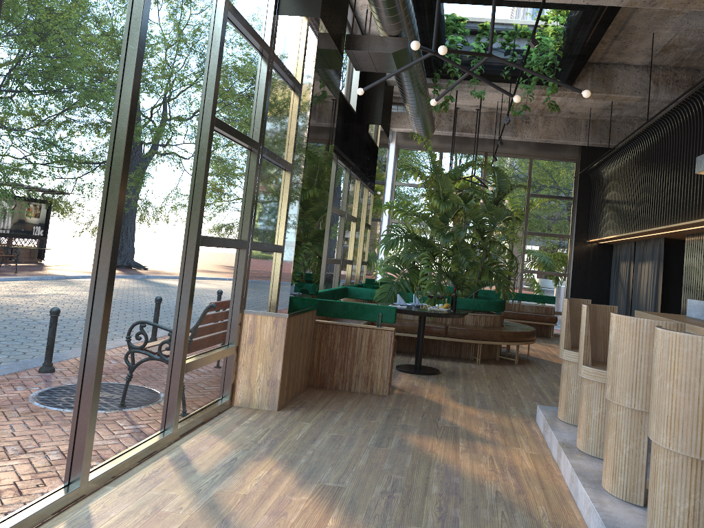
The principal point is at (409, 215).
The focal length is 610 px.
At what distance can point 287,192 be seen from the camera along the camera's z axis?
5.06 m

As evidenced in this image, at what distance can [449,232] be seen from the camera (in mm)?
8978

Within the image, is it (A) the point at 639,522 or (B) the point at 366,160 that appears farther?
(B) the point at 366,160

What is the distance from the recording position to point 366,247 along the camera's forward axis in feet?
29.5

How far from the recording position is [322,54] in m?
5.36

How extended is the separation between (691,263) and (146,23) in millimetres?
7458

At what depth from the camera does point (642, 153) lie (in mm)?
9254

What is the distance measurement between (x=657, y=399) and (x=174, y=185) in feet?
9.65

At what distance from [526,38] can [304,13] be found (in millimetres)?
4958

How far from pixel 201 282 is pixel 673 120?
6.26 m

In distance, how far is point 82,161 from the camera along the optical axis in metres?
2.85

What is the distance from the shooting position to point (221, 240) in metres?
4.43

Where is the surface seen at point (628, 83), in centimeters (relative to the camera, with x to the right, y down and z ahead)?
(318, -192, 889)

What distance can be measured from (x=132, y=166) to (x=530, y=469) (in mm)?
3120

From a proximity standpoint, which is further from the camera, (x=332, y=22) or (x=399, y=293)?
(x=399, y=293)

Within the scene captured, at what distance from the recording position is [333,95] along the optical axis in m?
5.89

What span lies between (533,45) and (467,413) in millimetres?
3235

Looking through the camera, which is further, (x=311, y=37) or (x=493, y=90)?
(x=493, y=90)

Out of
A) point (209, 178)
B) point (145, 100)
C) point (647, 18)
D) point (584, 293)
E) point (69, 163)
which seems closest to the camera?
point (69, 163)

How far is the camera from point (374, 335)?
5.90m

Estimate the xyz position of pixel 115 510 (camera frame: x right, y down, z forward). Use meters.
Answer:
(-1.40, 1.40, 2.89)

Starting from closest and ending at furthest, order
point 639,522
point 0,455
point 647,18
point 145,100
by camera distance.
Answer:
1. point 0,455
2. point 639,522
3. point 145,100
4. point 647,18

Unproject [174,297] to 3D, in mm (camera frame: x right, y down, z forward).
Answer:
(-1510, 526, 3909)
